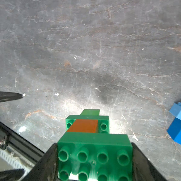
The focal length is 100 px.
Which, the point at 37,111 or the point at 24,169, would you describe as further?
the point at 24,169

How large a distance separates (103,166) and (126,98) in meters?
0.16

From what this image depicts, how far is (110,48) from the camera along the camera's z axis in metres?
0.22

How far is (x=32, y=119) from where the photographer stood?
320 mm

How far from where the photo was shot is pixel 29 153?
34.6cm

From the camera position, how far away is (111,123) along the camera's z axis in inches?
9.63

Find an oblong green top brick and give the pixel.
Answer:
(93, 141)

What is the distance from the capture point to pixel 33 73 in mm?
292

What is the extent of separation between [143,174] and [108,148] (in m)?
0.03

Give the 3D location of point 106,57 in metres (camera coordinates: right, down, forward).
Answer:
(0.036, -0.069, 0.224)

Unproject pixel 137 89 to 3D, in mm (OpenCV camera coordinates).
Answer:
(102, -2, 215)

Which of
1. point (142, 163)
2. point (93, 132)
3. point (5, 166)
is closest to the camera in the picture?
point (142, 163)

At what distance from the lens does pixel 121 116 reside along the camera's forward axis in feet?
0.77

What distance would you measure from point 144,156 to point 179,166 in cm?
23.4

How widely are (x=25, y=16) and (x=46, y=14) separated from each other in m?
0.07

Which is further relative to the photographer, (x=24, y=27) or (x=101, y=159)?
(x=24, y=27)

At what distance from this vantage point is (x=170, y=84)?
7.68 inches

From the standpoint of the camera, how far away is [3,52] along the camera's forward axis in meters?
0.32
